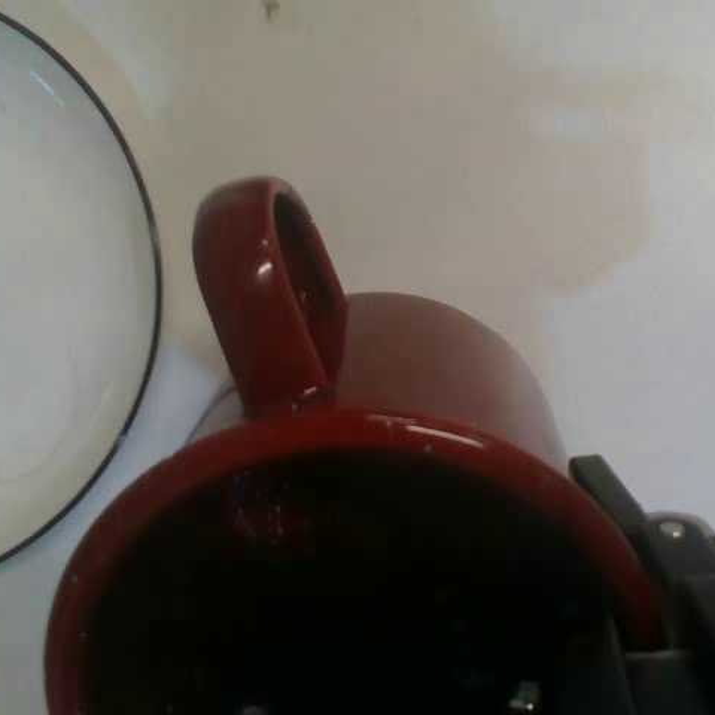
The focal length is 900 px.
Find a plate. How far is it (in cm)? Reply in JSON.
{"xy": [24, 298], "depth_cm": 29.7}
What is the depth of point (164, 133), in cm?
29.5
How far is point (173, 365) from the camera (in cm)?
29.8
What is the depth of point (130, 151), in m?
0.293
